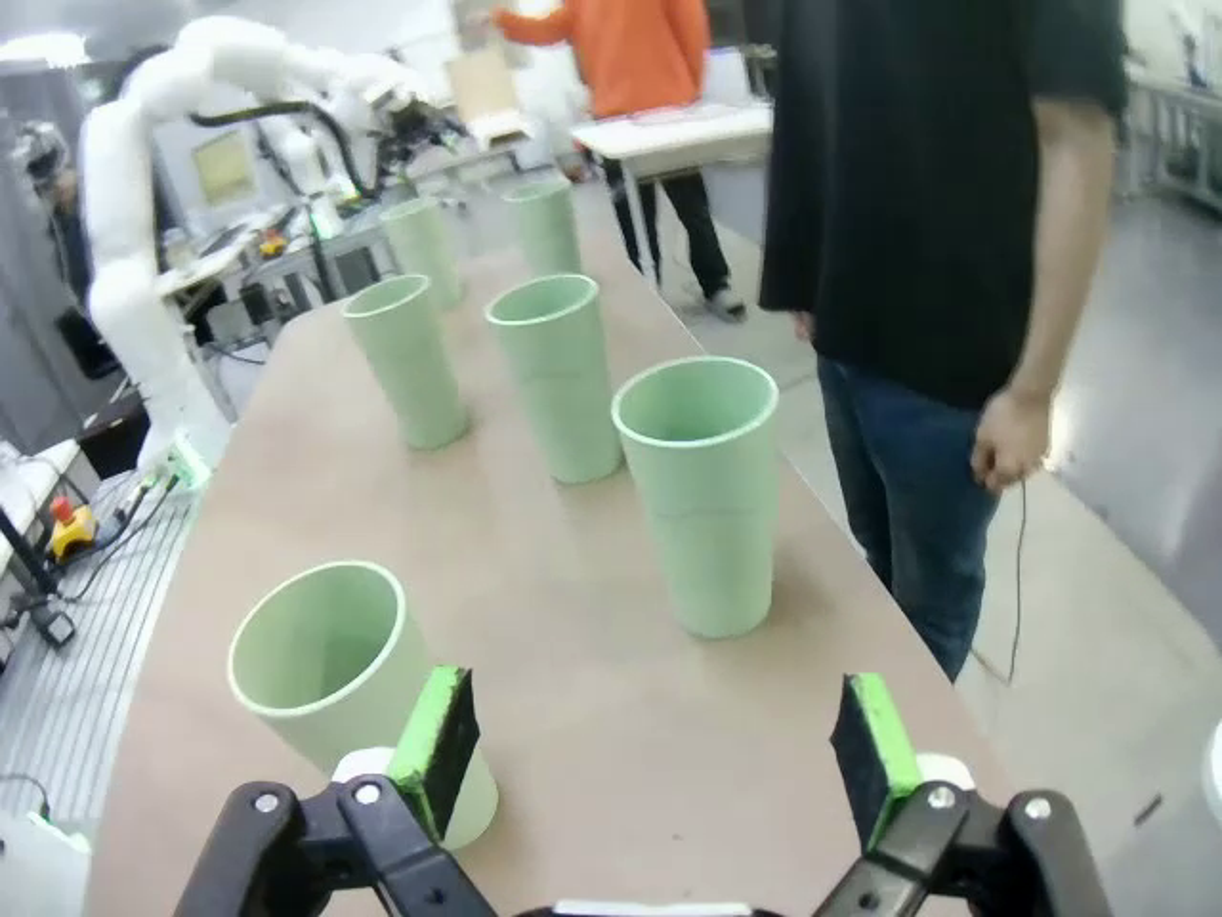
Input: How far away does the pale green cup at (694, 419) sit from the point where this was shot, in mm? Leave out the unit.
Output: 413
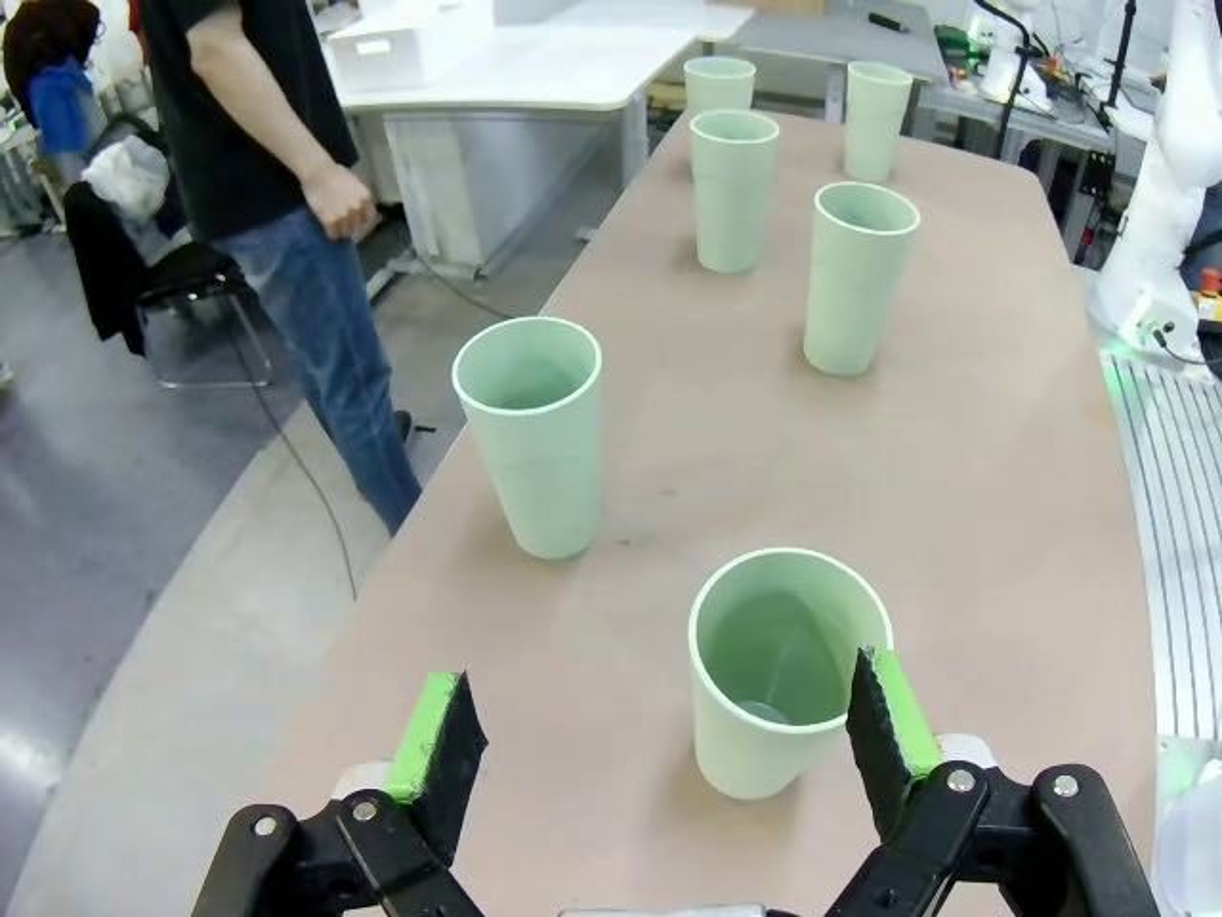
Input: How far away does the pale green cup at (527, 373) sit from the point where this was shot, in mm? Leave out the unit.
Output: 445
